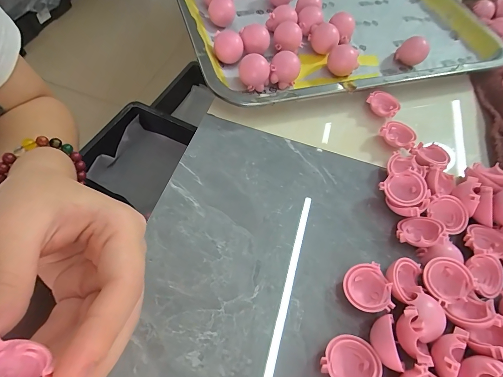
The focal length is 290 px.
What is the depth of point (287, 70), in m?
0.272
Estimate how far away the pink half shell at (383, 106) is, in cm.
28.4
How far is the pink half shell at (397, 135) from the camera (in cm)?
26.6
